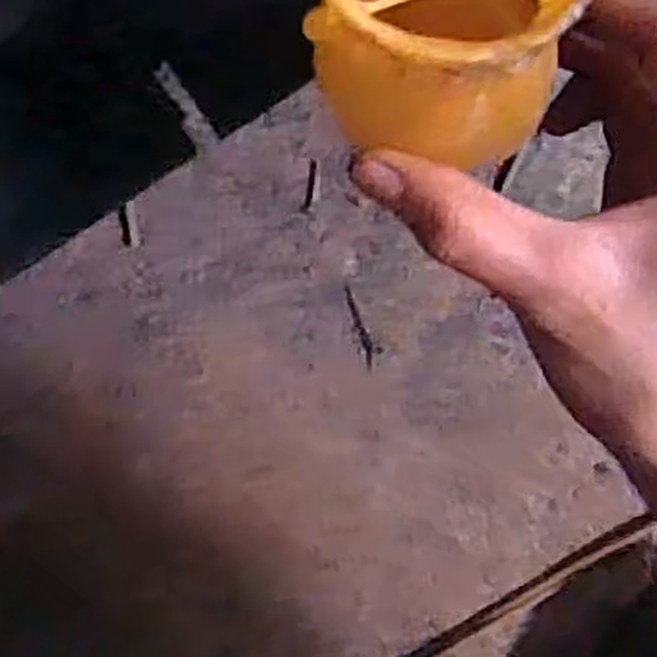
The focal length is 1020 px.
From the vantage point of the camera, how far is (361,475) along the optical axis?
21.71 inches

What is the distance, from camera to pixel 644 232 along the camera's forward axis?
23.4 cm

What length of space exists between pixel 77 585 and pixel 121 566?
24mm

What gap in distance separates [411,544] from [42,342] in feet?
0.714

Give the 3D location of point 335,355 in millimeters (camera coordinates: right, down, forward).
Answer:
(5, 14, 547)

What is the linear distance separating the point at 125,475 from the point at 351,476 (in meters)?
0.114

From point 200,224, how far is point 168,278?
1.26 inches

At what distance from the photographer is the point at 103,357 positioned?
55.5 cm

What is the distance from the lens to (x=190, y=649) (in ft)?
1.815

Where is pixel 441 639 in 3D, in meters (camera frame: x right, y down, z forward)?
(0.061, 0.166, 0.550)

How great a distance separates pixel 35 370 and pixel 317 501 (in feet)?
0.519

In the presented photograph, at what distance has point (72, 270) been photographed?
556 millimetres

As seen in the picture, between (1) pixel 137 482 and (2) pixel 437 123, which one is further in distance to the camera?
(1) pixel 137 482

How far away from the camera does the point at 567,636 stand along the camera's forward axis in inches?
20.70

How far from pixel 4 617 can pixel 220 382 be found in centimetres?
16.1

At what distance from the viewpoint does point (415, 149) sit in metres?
0.234

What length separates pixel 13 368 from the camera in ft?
1.833

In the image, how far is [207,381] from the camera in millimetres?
547

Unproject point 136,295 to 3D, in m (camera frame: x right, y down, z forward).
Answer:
(-0.097, -0.018, 0.553)
